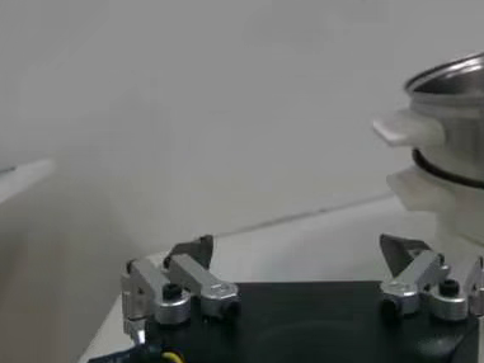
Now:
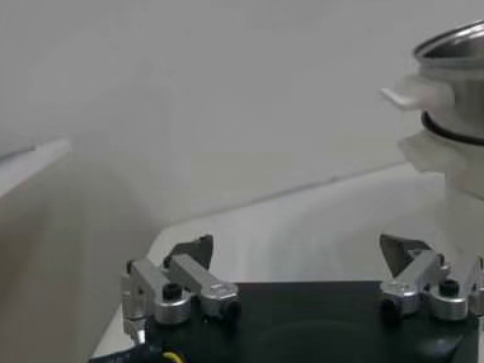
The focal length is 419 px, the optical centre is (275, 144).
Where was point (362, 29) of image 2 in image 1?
[356, 59]
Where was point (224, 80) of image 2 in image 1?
[215, 105]
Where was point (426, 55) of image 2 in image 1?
[417, 89]
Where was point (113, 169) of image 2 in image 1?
[98, 191]
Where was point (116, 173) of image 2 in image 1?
[100, 195]
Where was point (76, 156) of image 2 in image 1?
[61, 177]
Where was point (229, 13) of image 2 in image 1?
[222, 37]
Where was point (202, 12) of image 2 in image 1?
[195, 35]
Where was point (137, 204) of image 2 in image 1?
[121, 229]
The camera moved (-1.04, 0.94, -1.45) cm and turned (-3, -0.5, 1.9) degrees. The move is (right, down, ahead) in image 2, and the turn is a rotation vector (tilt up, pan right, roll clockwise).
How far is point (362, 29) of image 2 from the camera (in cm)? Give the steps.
In image 1: (356, 59)
Lens distortion: small
Without the rotation = (356, 59) rotated by (3, 0.5, -1.9) degrees = (358, 33)
Parallax in x = 358 - 362 = -4 px, too small to triangulate
Estimated depth ≈ 67.4 cm
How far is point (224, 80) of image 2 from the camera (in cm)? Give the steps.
In image 1: (215, 105)
Lens distortion: small
Without the rotation = (215, 105) rotated by (3, 0.5, -1.9) degrees = (217, 85)
Parallax in x = 217 - 224 = -7 px, too small to triangulate
Estimated depth ≈ 69.4 cm
